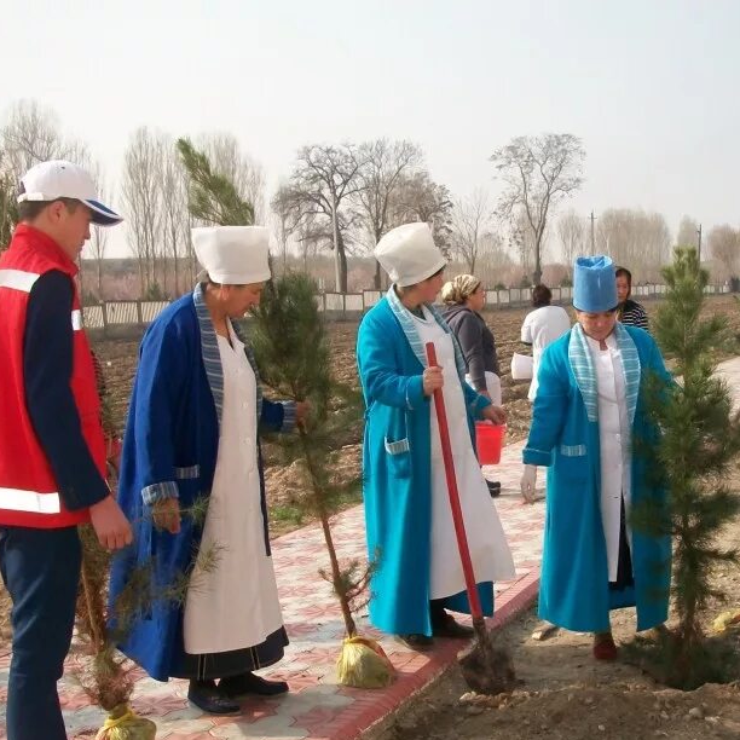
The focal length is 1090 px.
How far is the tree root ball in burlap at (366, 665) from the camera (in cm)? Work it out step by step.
Opposite edges: (336, 671), (395, 671)
Real size ≈ 24.9 cm
Size in the image = 395 - 336 = 59 px
Depth = focal length * real size / size in the image = 1090 * 24.9 / 59 = 460.0 cm
